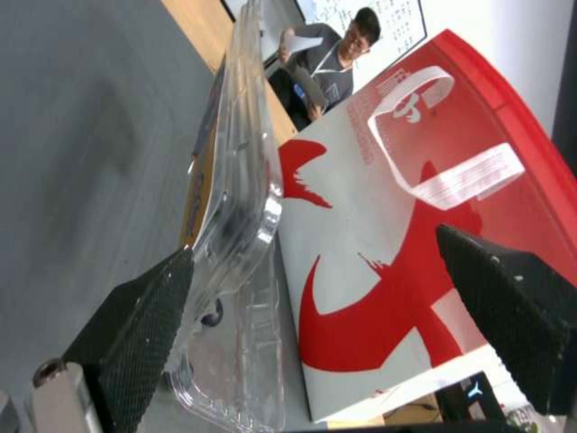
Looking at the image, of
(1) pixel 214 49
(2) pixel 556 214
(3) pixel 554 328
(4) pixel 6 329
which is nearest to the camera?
(3) pixel 554 328

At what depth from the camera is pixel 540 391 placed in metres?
0.07

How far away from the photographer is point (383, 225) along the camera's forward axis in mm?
316

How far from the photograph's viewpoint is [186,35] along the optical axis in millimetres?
336

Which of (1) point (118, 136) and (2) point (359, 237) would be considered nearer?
(1) point (118, 136)

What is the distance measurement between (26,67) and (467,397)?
1.68 m

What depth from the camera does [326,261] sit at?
34.1 centimetres

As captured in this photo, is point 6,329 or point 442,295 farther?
point 442,295

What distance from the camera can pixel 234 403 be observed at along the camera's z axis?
0.19 m

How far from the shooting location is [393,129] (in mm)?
334

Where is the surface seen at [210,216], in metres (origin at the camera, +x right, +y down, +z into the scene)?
(-0.034, -0.001, 0.129)

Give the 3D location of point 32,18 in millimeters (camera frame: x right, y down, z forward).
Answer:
(-145, -86, 163)

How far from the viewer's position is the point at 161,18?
29.9 cm

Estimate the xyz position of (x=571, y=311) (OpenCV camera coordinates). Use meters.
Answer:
(0.066, 0.016, 0.067)

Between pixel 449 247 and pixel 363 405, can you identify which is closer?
pixel 449 247

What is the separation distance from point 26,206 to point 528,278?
0.19 meters

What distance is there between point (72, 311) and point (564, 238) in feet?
1.09

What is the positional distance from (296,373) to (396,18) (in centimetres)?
279.9

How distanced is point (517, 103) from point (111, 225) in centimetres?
33.9

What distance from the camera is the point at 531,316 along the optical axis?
0.07m

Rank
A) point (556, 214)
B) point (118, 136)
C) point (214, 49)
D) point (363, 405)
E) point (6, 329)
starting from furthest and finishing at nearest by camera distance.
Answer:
point (214, 49) → point (363, 405) → point (556, 214) → point (118, 136) → point (6, 329)

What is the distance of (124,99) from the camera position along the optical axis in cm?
20.6

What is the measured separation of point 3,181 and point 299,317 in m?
0.27
